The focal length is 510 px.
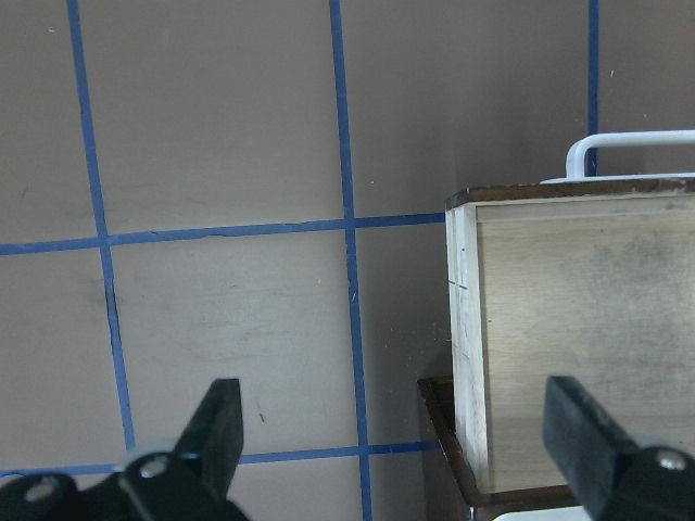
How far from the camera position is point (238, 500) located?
1.741 ft

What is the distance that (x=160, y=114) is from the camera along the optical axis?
47.6cm

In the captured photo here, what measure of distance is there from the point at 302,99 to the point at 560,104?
9.70 inches

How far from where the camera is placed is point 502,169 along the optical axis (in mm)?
492

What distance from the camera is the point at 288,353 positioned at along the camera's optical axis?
0.51m

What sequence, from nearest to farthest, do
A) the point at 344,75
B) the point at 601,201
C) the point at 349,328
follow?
the point at 601,201 → the point at 344,75 → the point at 349,328

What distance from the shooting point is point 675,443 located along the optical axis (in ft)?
1.29

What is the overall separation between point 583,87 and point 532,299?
9.10 inches

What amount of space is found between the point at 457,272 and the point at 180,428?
335 millimetres

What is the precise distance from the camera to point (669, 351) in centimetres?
39.1

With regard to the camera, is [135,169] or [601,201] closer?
[601,201]

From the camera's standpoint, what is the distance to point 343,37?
0.47 m

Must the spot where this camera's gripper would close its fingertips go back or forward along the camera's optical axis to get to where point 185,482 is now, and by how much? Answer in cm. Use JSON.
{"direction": "back", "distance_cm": 6.6}

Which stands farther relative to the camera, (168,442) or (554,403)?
(168,442)

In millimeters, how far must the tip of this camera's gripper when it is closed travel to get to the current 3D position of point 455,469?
227

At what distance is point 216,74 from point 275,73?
54 millimetres

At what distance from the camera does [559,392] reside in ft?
0.43

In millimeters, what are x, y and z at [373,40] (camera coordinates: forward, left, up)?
(472, -16, 204)

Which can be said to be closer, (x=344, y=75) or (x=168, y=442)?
(x=344, y=75)

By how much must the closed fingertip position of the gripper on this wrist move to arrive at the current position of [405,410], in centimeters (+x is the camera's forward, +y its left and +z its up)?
(36.3, -3.9, -11.7)

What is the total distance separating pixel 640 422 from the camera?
0.39 m

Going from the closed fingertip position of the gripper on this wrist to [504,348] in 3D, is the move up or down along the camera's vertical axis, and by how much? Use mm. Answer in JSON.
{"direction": "down", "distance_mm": 30}

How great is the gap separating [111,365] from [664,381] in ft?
1.63

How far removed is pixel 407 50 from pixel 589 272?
0.846ft

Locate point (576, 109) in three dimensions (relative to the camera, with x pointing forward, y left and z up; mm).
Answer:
(485, -211, 144)

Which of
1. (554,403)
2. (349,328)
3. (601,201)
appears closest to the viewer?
(554,403)

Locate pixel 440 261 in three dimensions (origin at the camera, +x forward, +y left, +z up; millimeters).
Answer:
(502, -83, -2)
